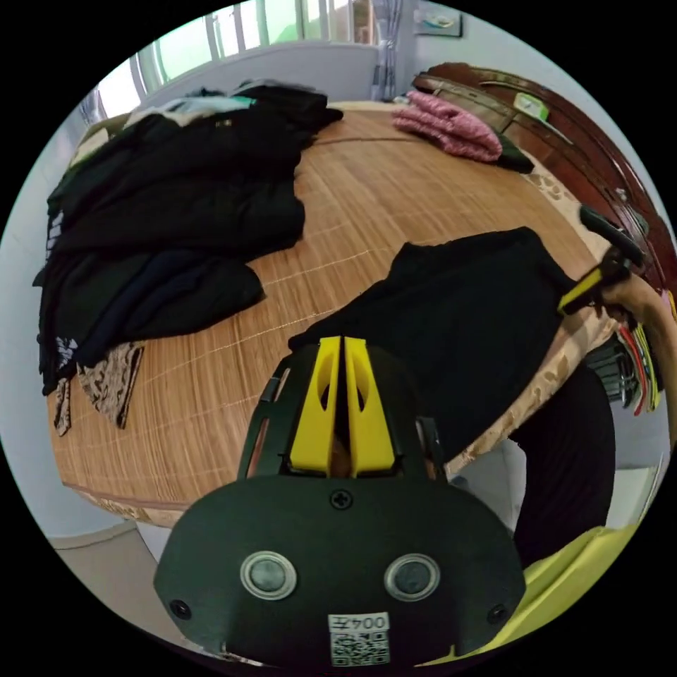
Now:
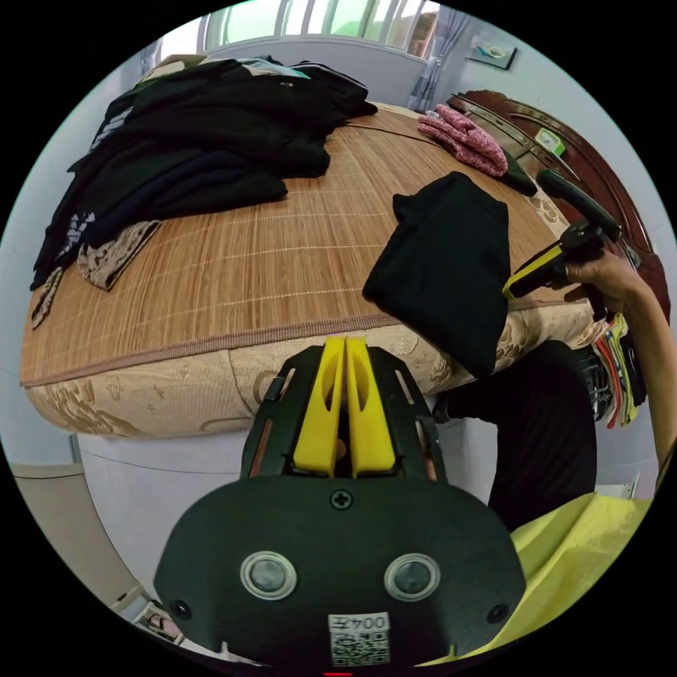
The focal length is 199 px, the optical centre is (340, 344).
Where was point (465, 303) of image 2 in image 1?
[490, 400]
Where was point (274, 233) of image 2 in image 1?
[263, 361]
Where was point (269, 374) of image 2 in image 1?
hidden
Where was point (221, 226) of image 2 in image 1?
[203, 357]
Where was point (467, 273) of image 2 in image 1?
[493, 353]
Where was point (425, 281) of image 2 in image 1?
[446, 393]
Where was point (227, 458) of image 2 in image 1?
hidden
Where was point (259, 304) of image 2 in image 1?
hidden
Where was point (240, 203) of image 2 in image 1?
[213, 320]
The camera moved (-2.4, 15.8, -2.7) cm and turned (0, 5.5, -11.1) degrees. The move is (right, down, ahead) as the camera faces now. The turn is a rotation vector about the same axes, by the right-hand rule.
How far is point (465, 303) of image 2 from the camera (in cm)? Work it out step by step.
Same point in image 1: (490, 400)
Lens distortion: too large to triangulate
Estimated depth ≈ 24.2 cm
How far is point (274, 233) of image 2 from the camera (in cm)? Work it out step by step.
Same point in image 1: (263, 361)
Lens distortion: too large to triangulate
Estimated depth ≈ 24.6 cm
